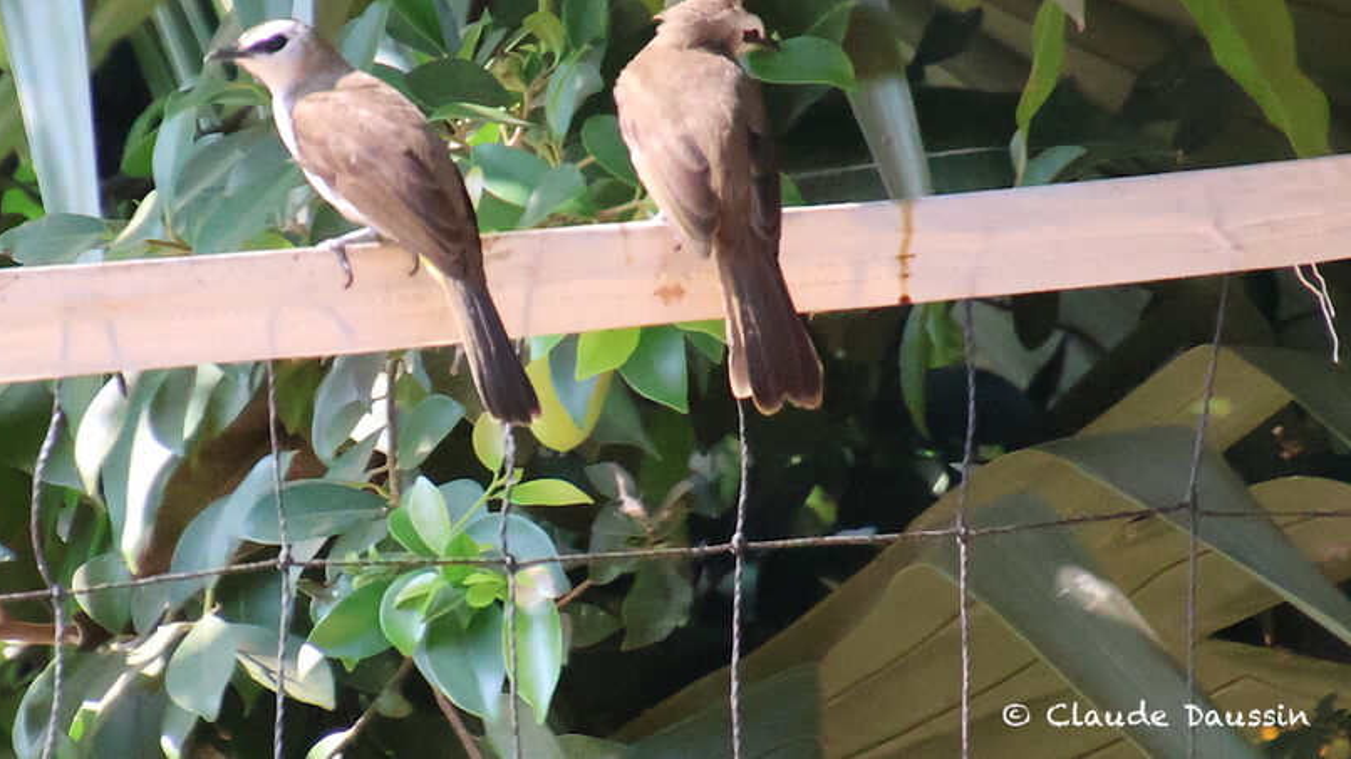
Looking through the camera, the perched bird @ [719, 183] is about 1.39 metres away.
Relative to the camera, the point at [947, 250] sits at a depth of 1.25 metres.
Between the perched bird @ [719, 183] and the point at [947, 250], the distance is 0.16 metres.
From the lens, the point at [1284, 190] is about 1.28 metres away.
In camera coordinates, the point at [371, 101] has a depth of 1.50 metres.
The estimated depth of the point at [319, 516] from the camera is 1.45 metres.
